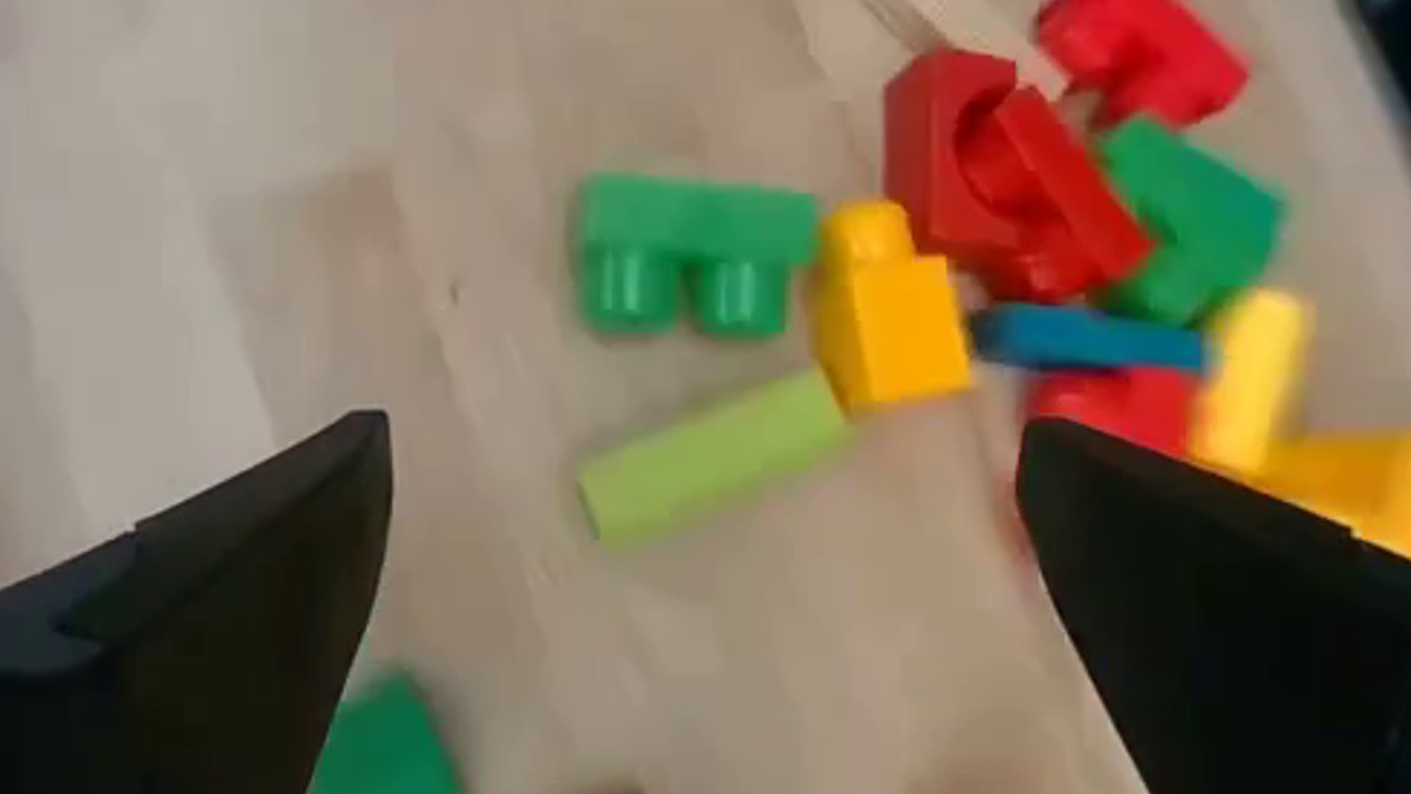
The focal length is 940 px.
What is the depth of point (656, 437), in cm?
24.3
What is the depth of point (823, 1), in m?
0.31
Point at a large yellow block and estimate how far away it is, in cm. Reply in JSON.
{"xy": [890, 313], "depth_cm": 25.3}
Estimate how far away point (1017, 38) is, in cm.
30.7
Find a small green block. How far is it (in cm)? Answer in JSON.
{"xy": [665, 480], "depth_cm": 24.1}
